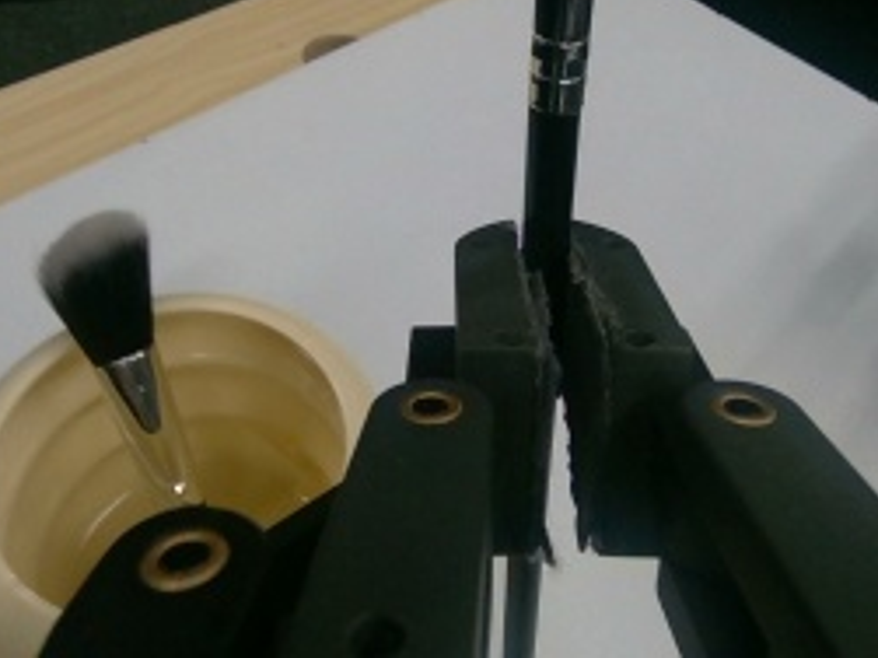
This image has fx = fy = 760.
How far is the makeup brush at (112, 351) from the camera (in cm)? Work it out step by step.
Physical size ≈ 6.0 cm
Opposite edges: (85, 219), (134, 456)
Size in the image = √((134 - 85)² + (456 - 219)²) = 242 px
Distance = focal length × physical size / size in the image = 760 × 6.0 / 242 = 18.8 cm
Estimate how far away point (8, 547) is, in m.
0.185
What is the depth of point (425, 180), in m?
0.395
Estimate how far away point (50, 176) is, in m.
0.376
